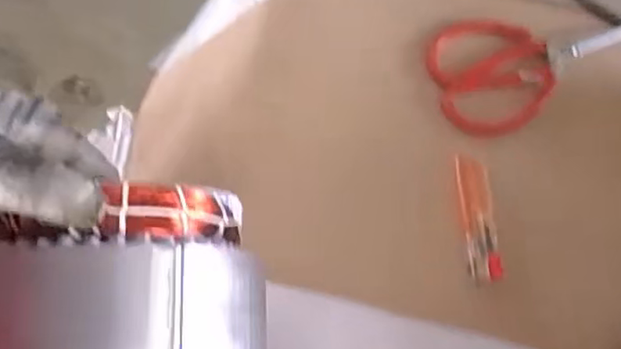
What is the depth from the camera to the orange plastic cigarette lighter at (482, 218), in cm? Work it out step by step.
Edges: (468, 156), (487, 281)
Physical size across the line of sight ≈ 8.6 cm
Size in the image = sqrt((487 - 468)^2 + (281 - 156)^2) = 126 px
Focal length ≈ 600 px
Depth = focal length * physical size / size in the image = 600 * 8.6 / 126 = 41.0 cm
